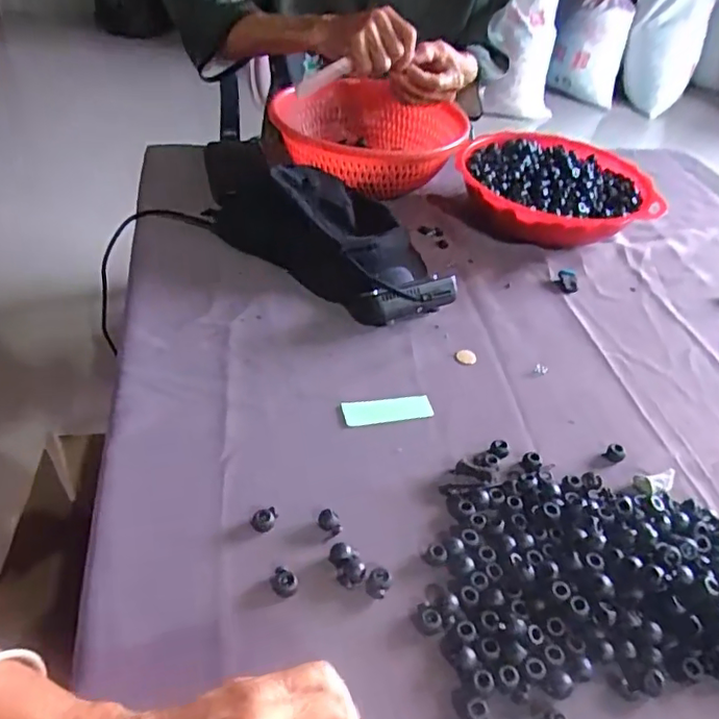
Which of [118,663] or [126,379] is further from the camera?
[126,379]

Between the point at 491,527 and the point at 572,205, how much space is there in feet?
1.419

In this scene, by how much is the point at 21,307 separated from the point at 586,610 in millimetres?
1454

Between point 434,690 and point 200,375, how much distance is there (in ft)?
1.025

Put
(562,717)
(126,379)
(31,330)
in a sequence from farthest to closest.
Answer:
(31,330), (126,379), (562,717)

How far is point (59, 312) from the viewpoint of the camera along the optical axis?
54.56 inches

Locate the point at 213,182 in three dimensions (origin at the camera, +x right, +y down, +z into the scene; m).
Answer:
(-0.188, -0.227, 0.755)

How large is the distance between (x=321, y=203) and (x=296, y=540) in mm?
396

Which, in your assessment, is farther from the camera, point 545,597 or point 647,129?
point 647,129

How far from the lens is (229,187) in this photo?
729mm

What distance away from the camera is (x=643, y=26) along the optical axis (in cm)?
223.3

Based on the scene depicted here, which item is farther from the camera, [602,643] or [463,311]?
[463,311]

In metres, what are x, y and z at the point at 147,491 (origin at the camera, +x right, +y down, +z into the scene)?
(-0.156, 0.097, 0.432)

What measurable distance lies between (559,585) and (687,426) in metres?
0.233

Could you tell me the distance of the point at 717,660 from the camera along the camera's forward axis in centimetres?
36.8

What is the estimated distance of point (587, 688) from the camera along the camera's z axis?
35.5cm

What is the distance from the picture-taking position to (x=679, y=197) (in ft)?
2.795

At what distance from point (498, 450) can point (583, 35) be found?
7.803 feet

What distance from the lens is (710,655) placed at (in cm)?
36.9

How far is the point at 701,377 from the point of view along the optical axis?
0.582 meters

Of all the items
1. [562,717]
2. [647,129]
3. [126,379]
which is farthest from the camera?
[647,129]

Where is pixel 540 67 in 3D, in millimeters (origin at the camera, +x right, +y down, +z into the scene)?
(670, -1083, 2181)

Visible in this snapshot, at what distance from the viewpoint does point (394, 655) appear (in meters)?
0.365
